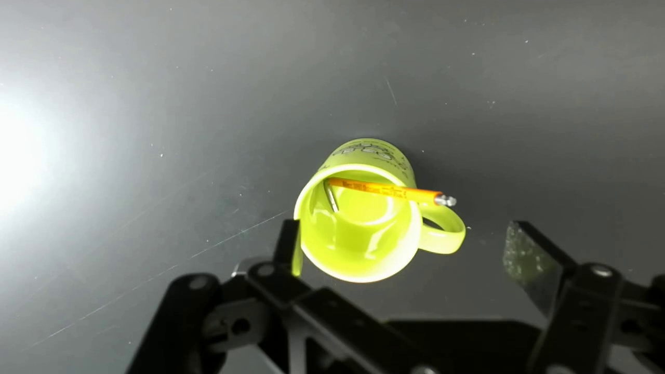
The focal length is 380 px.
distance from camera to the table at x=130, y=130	37 cm
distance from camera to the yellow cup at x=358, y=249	30 cm
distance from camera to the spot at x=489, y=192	33 cm
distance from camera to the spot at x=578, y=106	30 cm
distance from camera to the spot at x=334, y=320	9 cm
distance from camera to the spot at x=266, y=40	32 cm
